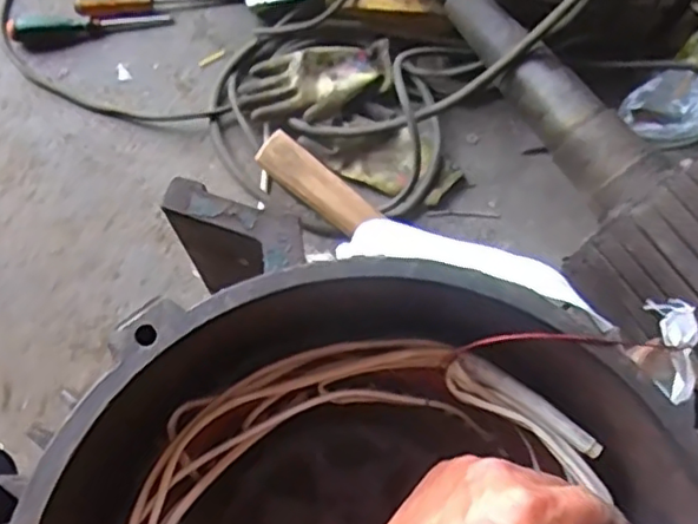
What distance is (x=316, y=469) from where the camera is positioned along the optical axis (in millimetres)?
745

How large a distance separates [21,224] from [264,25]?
1.334ft

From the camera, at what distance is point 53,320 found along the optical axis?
0.80 meters

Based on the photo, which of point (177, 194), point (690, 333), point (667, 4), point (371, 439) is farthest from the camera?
point (667, 4)

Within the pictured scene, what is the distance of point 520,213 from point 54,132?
1.967 ft

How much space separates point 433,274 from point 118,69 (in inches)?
27.16

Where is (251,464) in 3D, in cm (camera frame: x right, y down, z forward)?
(-10.1, 21.0, 73.2)

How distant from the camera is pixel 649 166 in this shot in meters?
0.73

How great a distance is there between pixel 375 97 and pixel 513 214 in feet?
0.76

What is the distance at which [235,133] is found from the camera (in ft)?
2.93

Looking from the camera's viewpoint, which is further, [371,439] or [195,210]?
[371,439]

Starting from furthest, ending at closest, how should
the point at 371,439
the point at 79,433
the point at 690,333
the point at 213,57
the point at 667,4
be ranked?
the point at 213,57 → the point at 667,4 → the point at 371,439 → the point at 690,333 → the point at 79,433

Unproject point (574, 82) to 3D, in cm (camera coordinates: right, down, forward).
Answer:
(24.4, -19.5, 77.4)

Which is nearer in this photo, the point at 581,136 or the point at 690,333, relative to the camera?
the point at 690,333

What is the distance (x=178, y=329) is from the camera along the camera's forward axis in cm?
35.0

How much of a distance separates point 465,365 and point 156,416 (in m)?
0.18

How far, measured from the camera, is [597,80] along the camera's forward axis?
3.055 feet

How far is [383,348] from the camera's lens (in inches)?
16.11

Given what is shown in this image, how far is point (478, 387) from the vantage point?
411 mm

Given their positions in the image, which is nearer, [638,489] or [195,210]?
[638,489]

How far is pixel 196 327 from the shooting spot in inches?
13.81

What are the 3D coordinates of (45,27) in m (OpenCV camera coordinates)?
(-0.400, -0.309, 0.917)

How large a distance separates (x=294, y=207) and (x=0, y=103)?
15.79 inches
